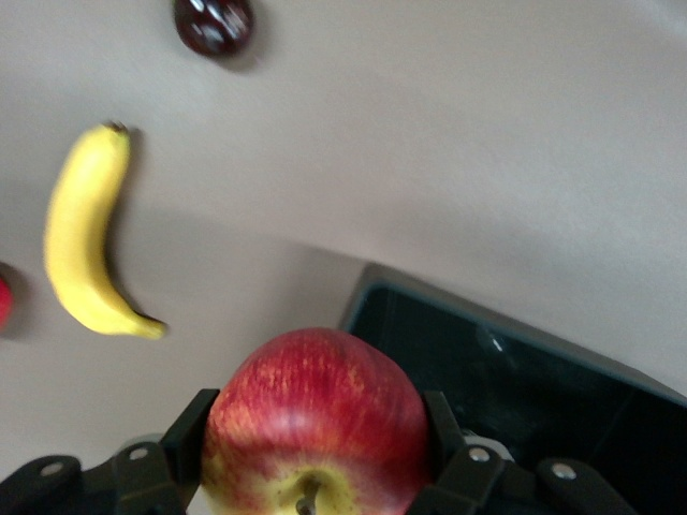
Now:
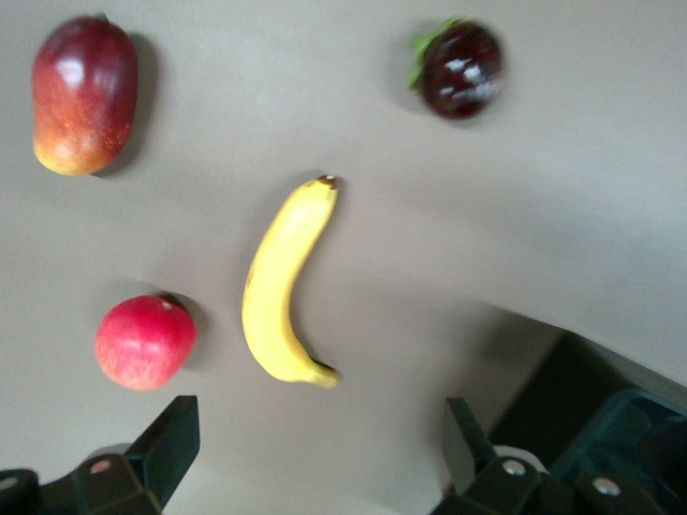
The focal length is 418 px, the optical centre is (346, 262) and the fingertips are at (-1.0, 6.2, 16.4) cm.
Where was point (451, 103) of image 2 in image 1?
[208, 42]
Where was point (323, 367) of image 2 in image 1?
[147, 319]
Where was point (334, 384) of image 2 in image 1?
[160, 335]
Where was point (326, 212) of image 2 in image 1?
[118, 158]
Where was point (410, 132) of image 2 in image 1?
[185, 75]
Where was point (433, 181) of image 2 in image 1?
[217, 123]
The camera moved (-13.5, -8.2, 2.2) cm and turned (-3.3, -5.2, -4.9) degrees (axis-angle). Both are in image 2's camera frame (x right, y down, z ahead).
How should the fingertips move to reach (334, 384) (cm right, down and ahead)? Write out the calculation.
Match in image 1: (160, 335)
Lens distortion: small
Without the rotation = (160, 335) rotated by (3.3, 5.2, 4.9) degrees = (201, 294)
Shift in x = 201 - 334 = -133 px
Pixels from centre = 201 - 346 = -145 px
Depth = (focal length × move right - pixels from centre × move ahead) / shift = (418 × (-13.5) - (-145) × 2.2) / (-133) = (-5643 - (-319)) / (-133) = -5324 / (-133) = 40.0 cm
Right of the camera = (x - centre x) × depth / focal length = (334 - 346) × 40.0 / 418 = -1.1 cm
Down from the camera = (y - centre y) × depth / focal length = (384 - 262) × 40.0 / 418 = 11.7 cm
From the fingertips = (right, down, depth) - fingertips = (-1.1, 11.7, 40.0) - (-1.0, 6.2, 16.4) = (-0.1, 5.5, 23.6) cm
Is that point where the fingertips would close? no
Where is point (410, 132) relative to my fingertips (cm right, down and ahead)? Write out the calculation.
Match in image 1: (185, 75)
Lens distortion: small
Without the rotation = (185, 75) rotated by (3.3, 5.2, 4.9) degrees = (241, 40)
Shift in x = 241 - 410 = -169 px
Pixels from centre = 241 - 346 = -105 px
Depth = (focal length × move right - pixels from centre × move ahead) / shift = (418 × (-13.5) - (-105) × 2.2) / (-169) = (-5643 - (-231)) / (-169) = -5412 / (-169) = 32.0 cm
Right of the camera = (x - centre x) × depth / focal length = (410 - 346) × 32.0 / 418 = 4.9 cm
Down from the camera = (y - centre y) × depth / focal length = (132 - 262) × 32.0 / 418 = -10.0 cm
From the fingertips = (right, down, depth) - fingertips = (4.9, -10.0, 32.0) - (-1.0, 6.2, 16.4) = (5.9, -16.2, 15.6) cm
Is that point where the fingertips would close? no
